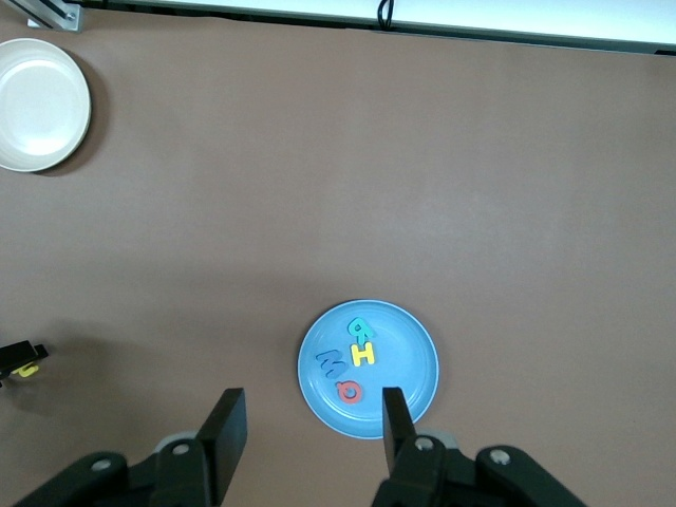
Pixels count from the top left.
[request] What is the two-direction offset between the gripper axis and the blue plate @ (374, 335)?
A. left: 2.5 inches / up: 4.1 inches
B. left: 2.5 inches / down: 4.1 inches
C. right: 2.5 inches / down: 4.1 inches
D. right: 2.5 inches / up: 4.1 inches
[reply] C. right: 2.5 inches / down: 4.1 inches
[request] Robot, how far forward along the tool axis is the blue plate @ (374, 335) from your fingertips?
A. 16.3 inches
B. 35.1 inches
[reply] A. 16.3 inches
